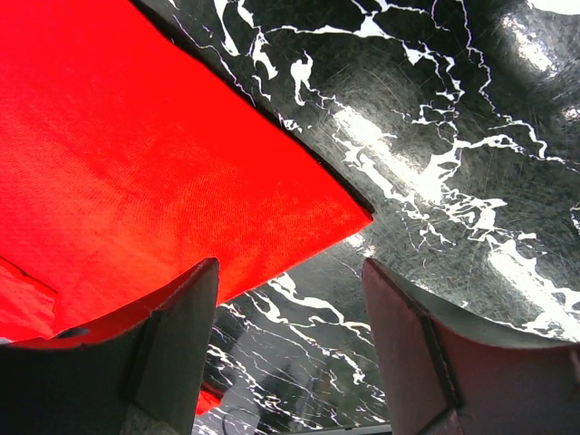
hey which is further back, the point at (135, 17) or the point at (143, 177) the point at (143, 177)
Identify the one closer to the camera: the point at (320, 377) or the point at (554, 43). the point at (554, 43)
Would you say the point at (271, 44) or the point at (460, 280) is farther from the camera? the point at (460, 280)
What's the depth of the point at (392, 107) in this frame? around 15.5 cm
